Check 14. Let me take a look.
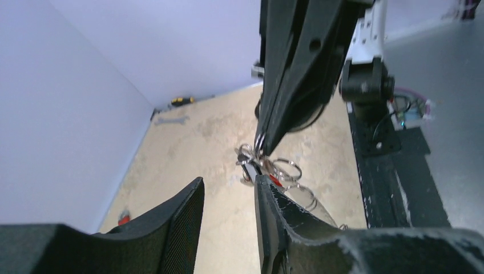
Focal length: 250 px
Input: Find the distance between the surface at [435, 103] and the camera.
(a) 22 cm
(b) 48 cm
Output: b
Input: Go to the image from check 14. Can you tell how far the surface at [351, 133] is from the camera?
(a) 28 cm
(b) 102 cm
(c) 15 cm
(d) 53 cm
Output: d
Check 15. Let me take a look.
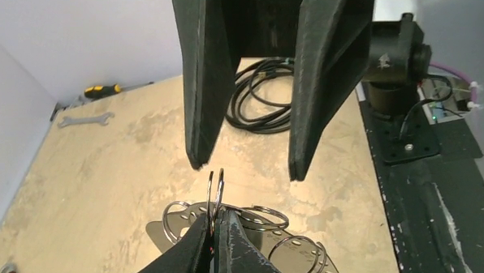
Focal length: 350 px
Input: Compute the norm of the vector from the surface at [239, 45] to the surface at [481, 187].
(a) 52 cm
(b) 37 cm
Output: b
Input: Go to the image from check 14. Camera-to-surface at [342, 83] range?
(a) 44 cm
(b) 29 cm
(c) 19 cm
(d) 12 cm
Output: a
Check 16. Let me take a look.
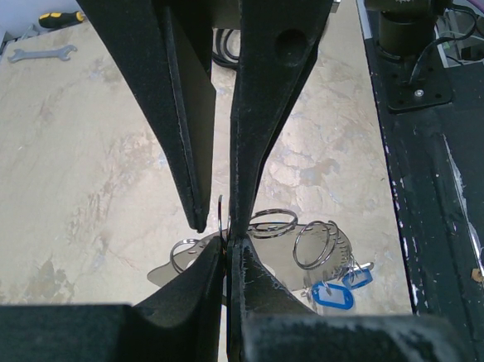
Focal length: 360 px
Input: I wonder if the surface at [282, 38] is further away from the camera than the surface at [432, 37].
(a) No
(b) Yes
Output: a
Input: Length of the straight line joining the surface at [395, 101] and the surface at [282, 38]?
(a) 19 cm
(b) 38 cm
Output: b
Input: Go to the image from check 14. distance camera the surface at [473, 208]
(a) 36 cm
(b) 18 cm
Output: a
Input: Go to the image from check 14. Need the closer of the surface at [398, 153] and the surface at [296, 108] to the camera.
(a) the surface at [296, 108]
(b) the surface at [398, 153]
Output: a
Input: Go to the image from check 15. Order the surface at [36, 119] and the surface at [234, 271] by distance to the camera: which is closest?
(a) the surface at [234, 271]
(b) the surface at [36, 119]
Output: a
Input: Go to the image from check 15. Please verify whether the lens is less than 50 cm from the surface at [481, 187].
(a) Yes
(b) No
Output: a
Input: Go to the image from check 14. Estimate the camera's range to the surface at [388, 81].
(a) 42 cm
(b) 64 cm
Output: a
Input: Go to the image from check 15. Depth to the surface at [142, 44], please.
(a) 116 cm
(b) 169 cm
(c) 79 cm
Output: c
